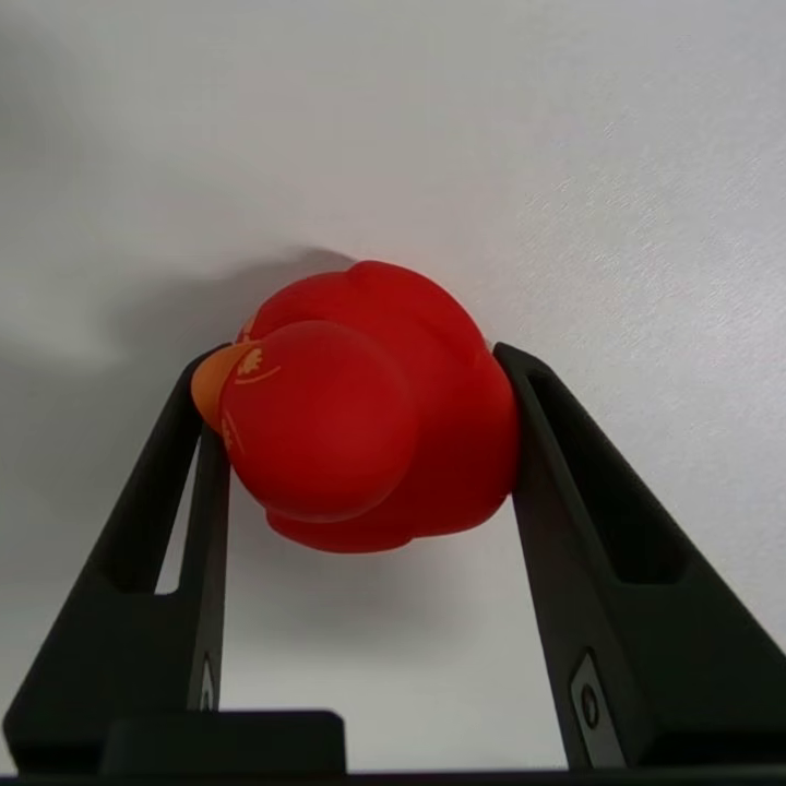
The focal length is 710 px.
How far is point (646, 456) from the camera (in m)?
0.13
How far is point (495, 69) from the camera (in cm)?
11.9
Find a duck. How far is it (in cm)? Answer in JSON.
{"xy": [353, 396], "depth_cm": 10.2}
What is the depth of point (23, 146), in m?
0.12
